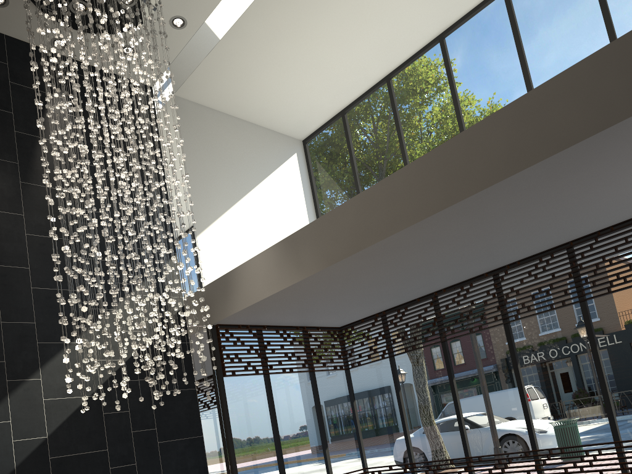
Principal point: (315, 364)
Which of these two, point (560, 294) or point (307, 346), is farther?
point (307, 346)

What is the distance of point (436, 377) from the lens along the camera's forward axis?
22.8 feet

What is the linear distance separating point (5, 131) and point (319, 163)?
4438mm

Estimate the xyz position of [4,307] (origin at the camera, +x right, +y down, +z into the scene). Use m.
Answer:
(-2.94, -0.55, 5.02)

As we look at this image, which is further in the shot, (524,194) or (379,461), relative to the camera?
(379,461)

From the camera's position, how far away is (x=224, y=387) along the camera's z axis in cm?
645

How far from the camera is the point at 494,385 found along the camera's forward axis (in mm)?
6378

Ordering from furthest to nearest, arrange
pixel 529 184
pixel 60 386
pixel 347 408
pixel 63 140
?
pixel 347 408 > pixel 63 140 > pixel 60 386 > pixel 529 184

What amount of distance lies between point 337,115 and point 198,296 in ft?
12.2

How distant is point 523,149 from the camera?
145 inches

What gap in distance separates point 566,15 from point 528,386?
4.00m

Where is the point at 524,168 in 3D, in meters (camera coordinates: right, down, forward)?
(1.45, -1.36, 3.68)

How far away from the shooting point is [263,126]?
8002 mm

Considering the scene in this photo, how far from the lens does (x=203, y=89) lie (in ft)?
22.9

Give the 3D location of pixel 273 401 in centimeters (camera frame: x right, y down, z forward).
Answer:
(-55, 48, 692)

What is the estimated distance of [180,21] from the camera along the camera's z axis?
5882mm

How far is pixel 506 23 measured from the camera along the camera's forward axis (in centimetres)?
613

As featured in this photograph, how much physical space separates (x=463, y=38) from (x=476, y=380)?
165 inches

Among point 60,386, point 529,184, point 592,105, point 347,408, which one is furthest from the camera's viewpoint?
point 347,408

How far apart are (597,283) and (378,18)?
398 centimetres

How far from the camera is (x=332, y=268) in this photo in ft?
16.9

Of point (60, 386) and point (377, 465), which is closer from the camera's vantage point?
point (60, 386)

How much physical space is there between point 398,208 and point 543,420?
3079 millimetres
